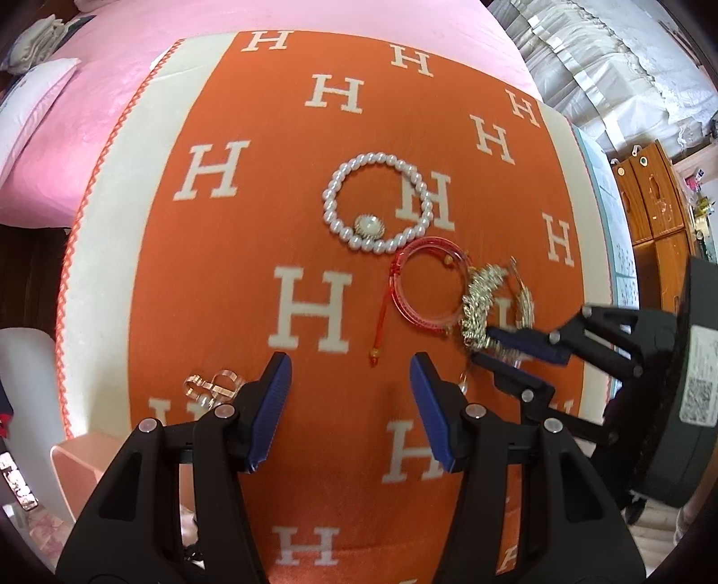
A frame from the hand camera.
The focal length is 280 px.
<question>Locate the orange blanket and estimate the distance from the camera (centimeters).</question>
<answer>(251, 279), 17.1 cm</answer>
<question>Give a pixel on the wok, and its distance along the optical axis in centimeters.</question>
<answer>I can't spot any wok.</answer>
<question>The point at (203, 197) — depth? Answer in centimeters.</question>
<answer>17.3 cm</answer>
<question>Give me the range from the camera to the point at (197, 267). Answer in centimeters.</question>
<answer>16.5 cm</answer>
